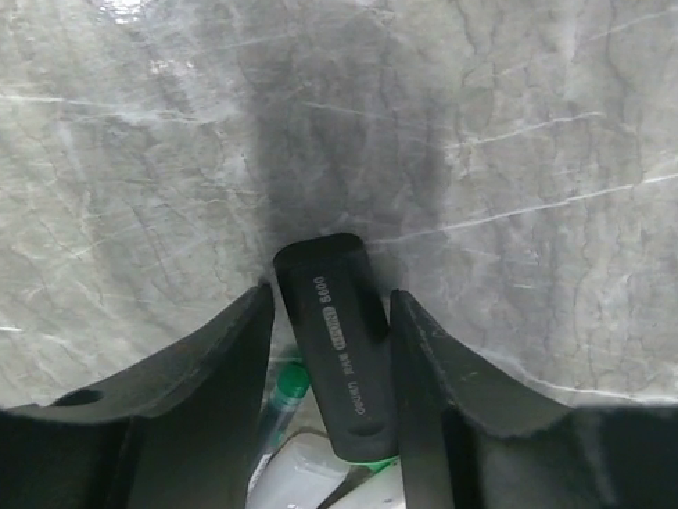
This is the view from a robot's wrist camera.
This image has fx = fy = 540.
Looking through the camera, the spot at (2, 124) is about 12.3 centimetres away.
The camera sees the spot at (595, 124) at a depth of 13.0 centimetres.
The Euclidean distance from the spot at (18, 362) to the spot at (327, 305) measures 9.6 centimetres.
The distance from the camera to the spot at (18, 362) comes out to 16.2 centimetres.
